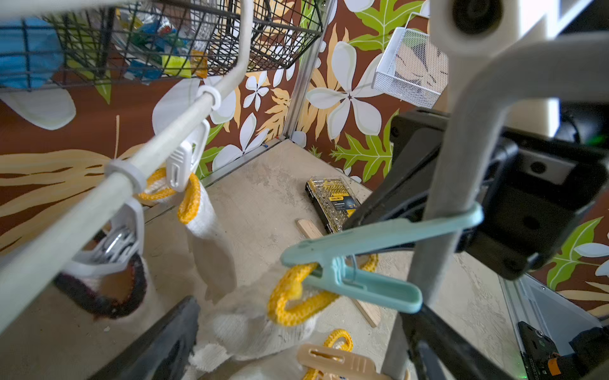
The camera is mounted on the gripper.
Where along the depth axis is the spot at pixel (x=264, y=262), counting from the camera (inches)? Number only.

15.0

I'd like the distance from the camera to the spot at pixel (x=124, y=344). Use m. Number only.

0.252

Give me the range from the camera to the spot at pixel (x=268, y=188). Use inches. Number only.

20.4

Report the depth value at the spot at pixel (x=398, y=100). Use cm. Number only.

58.0

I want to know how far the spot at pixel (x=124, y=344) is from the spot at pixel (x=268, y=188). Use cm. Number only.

34.1

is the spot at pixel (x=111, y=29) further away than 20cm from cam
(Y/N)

N.

